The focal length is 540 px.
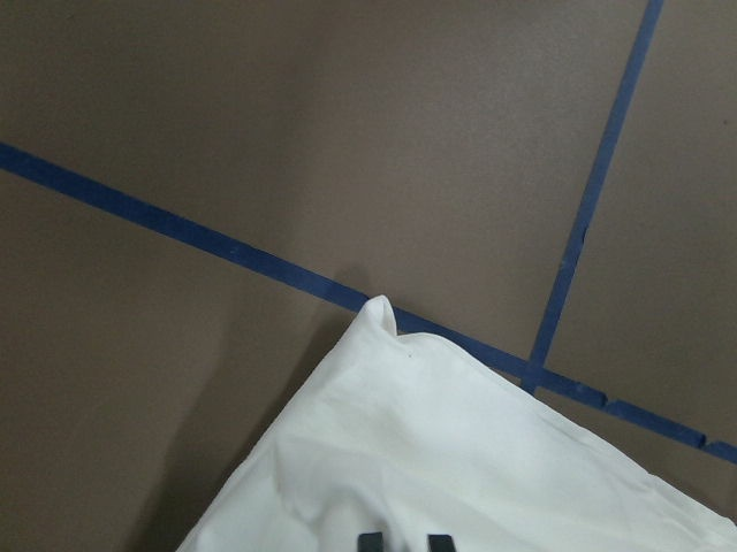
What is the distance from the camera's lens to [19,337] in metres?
0.212

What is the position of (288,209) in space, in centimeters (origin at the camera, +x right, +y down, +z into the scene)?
(-3.7, -3.2, 24.4)

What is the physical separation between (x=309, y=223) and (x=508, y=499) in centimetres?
16.2

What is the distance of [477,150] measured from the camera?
272 millimetres

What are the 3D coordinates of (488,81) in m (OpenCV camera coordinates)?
(0.061, -0.102, 0.275)

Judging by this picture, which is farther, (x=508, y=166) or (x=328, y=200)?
(x=508, y=166)

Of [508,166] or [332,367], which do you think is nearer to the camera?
[332,367]

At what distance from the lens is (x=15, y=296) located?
21.2 cm

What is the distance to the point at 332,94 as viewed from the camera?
0.251m

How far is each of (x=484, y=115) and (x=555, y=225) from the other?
69 mm

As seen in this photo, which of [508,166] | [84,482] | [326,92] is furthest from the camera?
[508,166]

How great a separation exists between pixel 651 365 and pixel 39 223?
0.312 m

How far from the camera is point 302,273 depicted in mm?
245

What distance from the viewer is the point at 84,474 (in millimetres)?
219

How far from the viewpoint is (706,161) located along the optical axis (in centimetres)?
31.7

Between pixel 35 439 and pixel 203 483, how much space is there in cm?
6.9

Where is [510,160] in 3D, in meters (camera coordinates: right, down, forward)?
(0.073, -0.062, 0.278)

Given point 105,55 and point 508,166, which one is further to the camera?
point 508,166

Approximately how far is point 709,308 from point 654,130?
0.110 meters

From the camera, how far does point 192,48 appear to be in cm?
23.3

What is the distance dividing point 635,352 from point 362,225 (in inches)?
6.74

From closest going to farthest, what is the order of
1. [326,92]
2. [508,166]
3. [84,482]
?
[84,482] → [326,92] → [508,166]

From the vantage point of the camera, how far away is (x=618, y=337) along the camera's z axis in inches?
11.63
